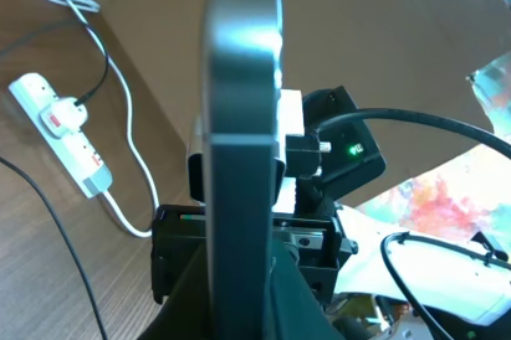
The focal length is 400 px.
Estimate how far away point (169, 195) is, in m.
0.82
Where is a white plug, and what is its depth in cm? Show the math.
Location: (64, 116)
Edges: (53, 102), (77, 131)
Span in pixels = sqrt((77 - 53)^2 + (131 - 102)^2) = 38 px
Actual span: about 5.2 cm
Distance = focal length * actual span / span in pixels = 400 * 5.2 / 38 = 54.7 cm
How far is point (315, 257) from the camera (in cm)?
22.2
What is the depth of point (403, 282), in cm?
33.8
